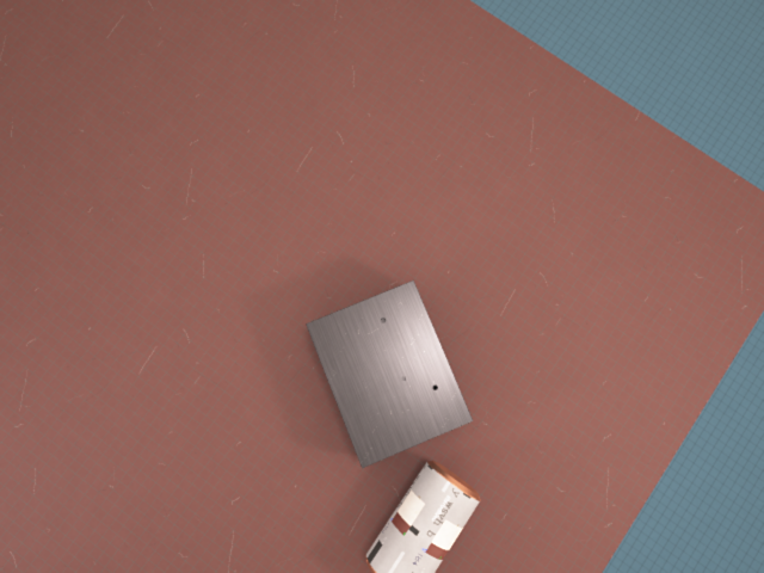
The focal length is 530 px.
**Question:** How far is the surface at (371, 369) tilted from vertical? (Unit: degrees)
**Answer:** 90

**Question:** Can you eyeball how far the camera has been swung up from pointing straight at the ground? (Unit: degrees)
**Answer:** 8

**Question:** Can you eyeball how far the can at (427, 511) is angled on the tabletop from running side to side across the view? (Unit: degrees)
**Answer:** 55

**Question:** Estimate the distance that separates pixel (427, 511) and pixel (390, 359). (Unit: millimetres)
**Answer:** 153

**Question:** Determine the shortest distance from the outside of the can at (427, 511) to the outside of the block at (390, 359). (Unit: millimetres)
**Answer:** 25

